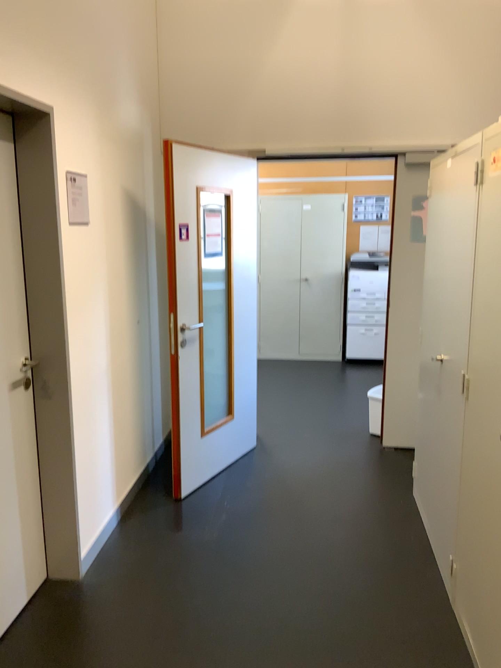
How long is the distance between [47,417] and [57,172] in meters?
1.01

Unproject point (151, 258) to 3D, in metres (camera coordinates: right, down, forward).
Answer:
(-0.61, -0.42, 3.42)

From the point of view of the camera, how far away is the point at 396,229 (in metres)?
3.77

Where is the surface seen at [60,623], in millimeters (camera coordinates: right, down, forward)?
(-751, 1178, 2201)

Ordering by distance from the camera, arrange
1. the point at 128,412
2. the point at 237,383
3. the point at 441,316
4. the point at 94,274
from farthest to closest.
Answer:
1. the point at 237,383
2. the point at 128,412
3. the point at 94,274
4. the point at 441,316

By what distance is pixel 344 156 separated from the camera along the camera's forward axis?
3635 mm

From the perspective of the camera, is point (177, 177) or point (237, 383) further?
point (237, 383)

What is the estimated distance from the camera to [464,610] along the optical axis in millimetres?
2066

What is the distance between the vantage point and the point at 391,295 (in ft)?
12.7

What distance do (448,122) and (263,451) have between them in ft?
8.23

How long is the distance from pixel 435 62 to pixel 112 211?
2250mm

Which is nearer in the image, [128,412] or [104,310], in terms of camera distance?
[104,310]

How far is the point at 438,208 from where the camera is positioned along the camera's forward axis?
252 cm

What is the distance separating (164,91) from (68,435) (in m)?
2.43

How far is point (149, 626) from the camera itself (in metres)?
2.20

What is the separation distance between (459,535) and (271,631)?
83cm

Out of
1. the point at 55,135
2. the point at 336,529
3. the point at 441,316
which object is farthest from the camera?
the point at 336,529

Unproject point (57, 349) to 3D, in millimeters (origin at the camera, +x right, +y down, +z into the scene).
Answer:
(-799, 96, 2307)

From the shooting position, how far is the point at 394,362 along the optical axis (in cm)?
372

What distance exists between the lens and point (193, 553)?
2.70 m

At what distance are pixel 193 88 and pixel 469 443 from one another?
285 cm

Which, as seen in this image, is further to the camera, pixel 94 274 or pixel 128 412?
pixel 128 412

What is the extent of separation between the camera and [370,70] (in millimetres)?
3541
